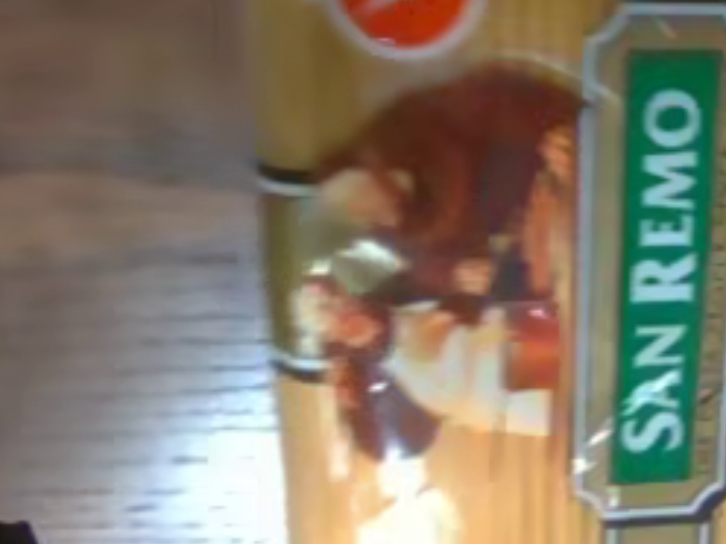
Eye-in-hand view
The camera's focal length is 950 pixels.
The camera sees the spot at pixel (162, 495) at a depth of 7.7 inches.
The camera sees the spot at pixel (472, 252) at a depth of 5.3 inches.
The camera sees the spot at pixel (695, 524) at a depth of 5.7 inches.
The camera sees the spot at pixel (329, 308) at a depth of 5.6 inches.
